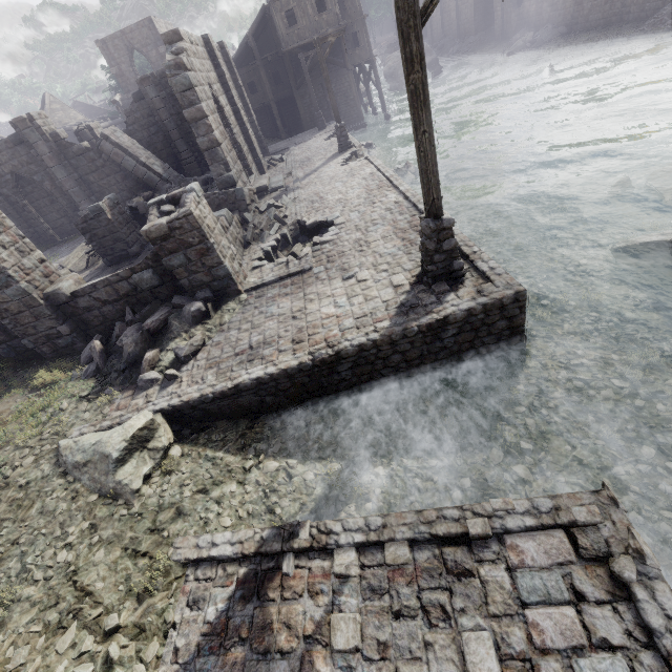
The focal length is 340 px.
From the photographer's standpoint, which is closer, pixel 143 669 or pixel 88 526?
pixel 143 669

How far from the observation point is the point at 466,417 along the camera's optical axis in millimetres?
6098

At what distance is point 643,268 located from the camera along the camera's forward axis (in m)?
7.90

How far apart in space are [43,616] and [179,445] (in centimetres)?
263

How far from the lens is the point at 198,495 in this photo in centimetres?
552

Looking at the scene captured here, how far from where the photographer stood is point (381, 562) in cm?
404

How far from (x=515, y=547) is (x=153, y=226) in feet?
28.8

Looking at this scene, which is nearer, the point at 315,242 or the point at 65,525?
the point at 65,525

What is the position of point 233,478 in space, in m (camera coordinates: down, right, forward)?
(2.44, -1.76, 5.76)

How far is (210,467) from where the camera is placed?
591 centimetres

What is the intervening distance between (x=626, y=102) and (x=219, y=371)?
2342 cm

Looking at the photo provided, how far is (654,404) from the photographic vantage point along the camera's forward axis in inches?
218

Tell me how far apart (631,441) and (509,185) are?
11576 mm

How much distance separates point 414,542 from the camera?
4.07 m

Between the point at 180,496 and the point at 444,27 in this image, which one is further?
the point at 444,27

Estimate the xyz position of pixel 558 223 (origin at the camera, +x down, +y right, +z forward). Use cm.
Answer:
(-353, 694, 1050)

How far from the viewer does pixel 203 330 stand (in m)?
8.09

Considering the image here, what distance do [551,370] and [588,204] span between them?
774 centimetres

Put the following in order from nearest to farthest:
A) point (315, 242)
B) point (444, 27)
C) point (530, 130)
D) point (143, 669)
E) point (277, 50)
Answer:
point (143, 669)
point (315, 242)
point (530, 130)
point (277, 50)
point (444, 27)

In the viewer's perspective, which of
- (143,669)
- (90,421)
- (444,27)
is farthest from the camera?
(444,27)

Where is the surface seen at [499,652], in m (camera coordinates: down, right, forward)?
(3.01, 1.55, 3.19)

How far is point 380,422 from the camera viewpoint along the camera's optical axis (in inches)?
249

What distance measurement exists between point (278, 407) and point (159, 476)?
2.33 meters
